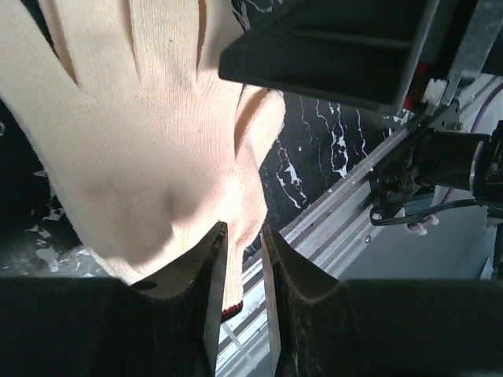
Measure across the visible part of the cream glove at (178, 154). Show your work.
True span ~ 12.9 cm
Edge pixels: (38, 154), (265, 154)
Apparent span = 265 - 38 = 227 px
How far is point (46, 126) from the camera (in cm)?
13.0
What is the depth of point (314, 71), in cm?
12.9
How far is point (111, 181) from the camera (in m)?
0.148
